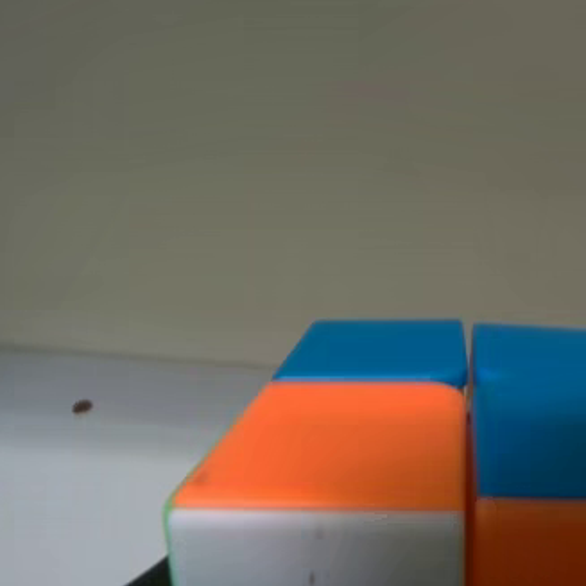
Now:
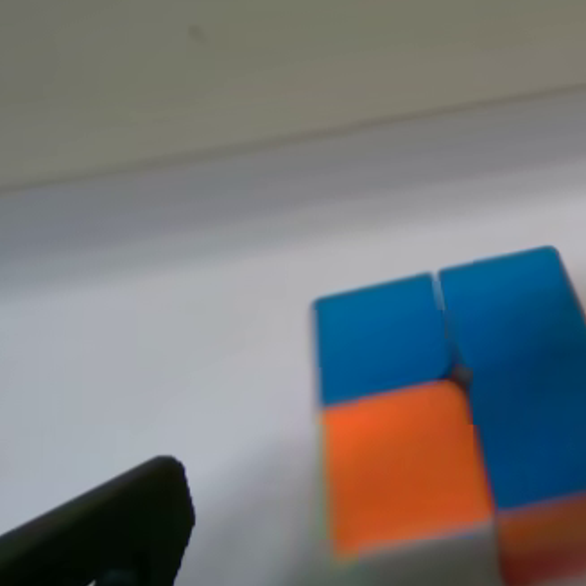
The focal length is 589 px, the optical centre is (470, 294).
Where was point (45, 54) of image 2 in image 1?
[198, 284]
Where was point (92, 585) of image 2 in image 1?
on the gripper
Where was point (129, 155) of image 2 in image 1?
[221, 356]
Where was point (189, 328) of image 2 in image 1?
hidden
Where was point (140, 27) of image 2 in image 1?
[270, 283]
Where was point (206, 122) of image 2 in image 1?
[287, 348]
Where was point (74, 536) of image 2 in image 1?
on the gripper
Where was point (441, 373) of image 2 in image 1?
moved
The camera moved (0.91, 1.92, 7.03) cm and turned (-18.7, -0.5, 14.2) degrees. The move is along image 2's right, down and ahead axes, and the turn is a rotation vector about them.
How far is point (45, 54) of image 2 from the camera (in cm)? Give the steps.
In image 1: (198, 284)
Lens distortion: small
Corrected for the turn = (198, 284) rotated by (18.7, 0.5, -14.2) degrees = (175, 158)
Parallax in x = 175 − 45 = 130 px
Pixels from centre = 175 − 470 = -295 px
Depth = (focal length × move right − pixels from centre × move ahead) ÷ parallax = (589 × 0.91 − (-295) × 7.03) ÷ 130 = (535.99 − (-2073.85)) ÷ 130 = 2609.84 ÷ 130 = 20.1 cm
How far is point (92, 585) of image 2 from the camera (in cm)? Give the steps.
In image 1: it moves with the camera, so can't triangulate
Depth ≈ 7.2 cm
